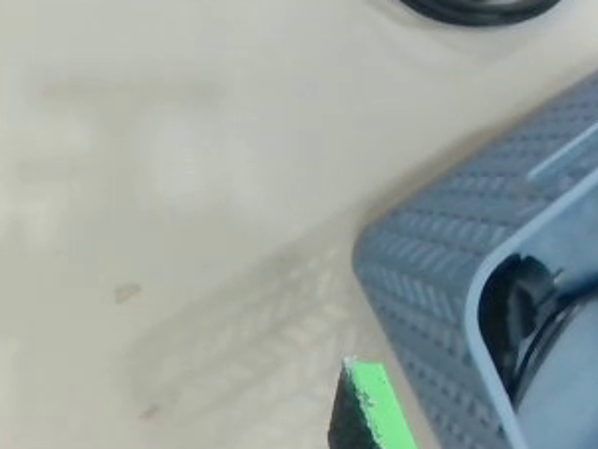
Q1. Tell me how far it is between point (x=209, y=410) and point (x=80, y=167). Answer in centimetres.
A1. Just about 12.9 cm.

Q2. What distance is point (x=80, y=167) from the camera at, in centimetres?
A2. Roughly 30.5 cm from the viewpoint.

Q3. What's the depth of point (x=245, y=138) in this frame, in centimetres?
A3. 32.5 cm from the camera.

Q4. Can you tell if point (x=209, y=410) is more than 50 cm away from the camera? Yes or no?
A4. No

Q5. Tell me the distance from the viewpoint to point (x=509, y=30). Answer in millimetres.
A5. Somewhere near 360 mm.

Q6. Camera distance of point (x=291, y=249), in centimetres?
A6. Its depth is about 33.7 cm.

